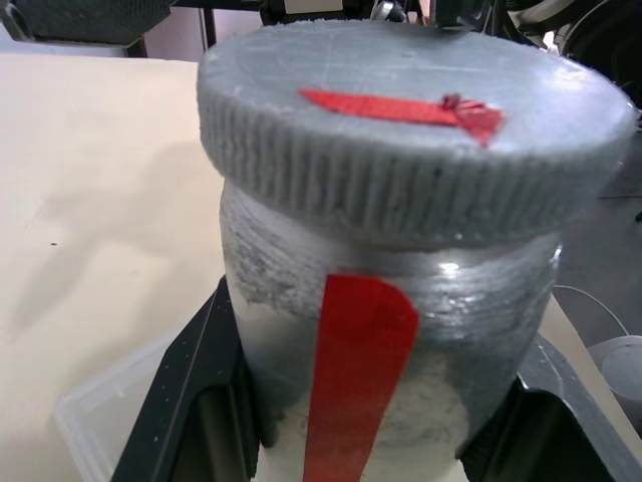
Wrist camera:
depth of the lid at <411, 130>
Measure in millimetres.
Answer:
47 millimetres
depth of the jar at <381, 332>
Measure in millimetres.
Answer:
56 millimetres
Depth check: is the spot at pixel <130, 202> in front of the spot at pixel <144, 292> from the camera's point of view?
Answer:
no
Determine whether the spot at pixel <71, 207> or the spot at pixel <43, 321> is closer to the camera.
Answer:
the spot at pixel <43, 321>
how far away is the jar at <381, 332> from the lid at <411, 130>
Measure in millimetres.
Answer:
28 millimetres
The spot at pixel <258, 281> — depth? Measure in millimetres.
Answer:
55 millimetres
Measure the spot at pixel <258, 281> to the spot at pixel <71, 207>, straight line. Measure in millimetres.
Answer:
305 millimetres
